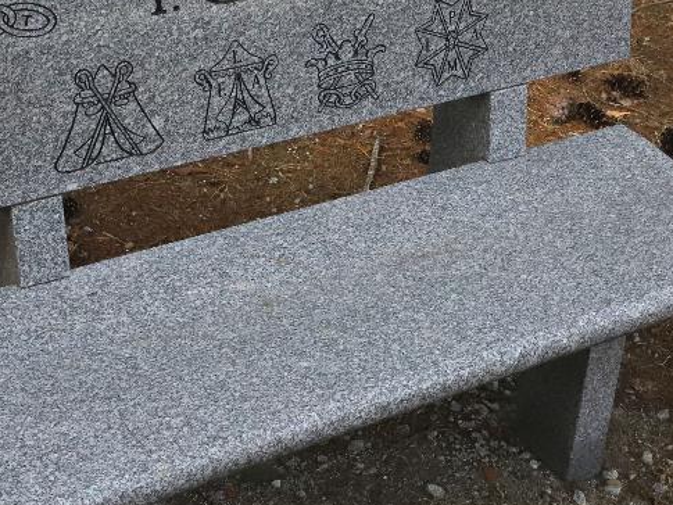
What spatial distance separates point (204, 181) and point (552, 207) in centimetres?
142

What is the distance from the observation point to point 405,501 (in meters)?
3.18

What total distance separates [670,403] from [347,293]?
1.19 m

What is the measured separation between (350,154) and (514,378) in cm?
122

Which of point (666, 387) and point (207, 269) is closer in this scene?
point (207, 269)

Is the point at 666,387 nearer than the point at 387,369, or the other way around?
the point at 387,369

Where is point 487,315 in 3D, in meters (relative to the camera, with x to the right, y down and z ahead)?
(0.32, 0.13, 2.77)

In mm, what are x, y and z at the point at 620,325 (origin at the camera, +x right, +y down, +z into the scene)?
(610, 156, 2821)

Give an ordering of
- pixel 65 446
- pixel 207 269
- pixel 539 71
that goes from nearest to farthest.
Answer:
pixel 65 446 < pixel 207 269 < pixel 539 71

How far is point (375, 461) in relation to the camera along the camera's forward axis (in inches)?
129

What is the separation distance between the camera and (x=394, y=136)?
4549mm

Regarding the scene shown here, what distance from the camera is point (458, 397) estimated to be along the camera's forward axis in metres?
3.48

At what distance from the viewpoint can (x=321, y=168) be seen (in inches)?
171

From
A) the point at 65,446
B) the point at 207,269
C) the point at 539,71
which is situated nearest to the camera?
the point at 65,446

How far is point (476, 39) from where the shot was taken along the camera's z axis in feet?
10.6

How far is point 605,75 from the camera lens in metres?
5.00

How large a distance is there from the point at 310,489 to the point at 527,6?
1318 mm

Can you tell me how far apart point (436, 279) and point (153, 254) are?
629 millimetres

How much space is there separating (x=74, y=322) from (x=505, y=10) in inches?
53.2

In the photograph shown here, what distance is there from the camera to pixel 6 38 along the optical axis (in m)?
2.53

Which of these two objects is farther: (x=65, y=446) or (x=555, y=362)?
(x=555, y=362)

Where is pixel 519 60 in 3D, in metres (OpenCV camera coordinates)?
(0.47, -0.49, 3.33)

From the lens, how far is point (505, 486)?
10.7 feet
